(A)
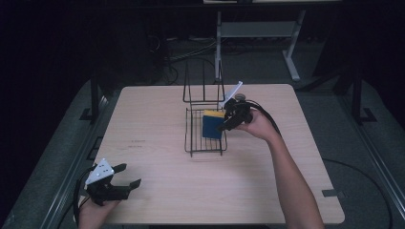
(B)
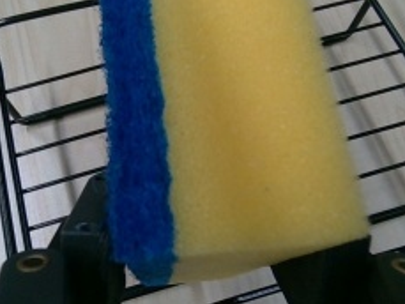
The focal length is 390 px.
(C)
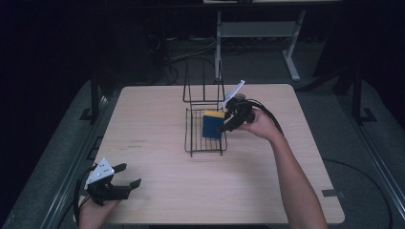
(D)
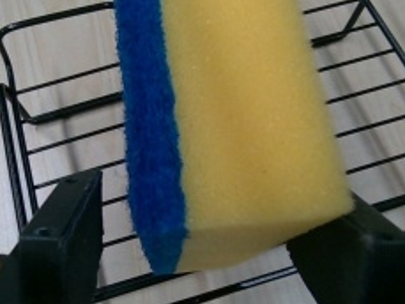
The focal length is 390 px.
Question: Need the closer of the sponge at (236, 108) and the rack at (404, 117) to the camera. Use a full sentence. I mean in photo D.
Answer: Between the sponge at (236, 108) and the rack at (404, 117), the one closer to the camera is the sponge.

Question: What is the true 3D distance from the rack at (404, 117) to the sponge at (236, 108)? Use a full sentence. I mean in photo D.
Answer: The actual distance between the rack at (404, 117) and the sponge at (236, 108) is close to 19.7 cm.

